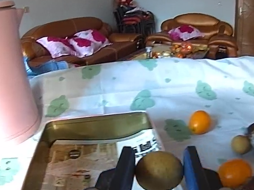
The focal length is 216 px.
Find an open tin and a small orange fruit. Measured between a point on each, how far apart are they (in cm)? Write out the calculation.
Open tin: pixel (94, 125), depth ~ 29.8 cm
Small orange fruit: pixel (199, 122), depth ~ 32.2 cm
Gap across the image ~ 15.4 cm
Depth gap = 32.2 - 29.8 = 2.4 cm
Distance = sqrt(gap across the image**2 + depth gap**2) = sqrt(15.4**2 + 2.4**2) = 15.6 cm
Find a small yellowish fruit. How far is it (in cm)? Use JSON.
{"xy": [240, 144], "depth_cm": 27.5}
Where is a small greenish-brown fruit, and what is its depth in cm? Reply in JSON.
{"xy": [158, 171], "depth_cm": 10.9}
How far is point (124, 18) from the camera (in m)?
3.985
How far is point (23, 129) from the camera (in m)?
0.304
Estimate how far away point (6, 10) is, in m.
0.245
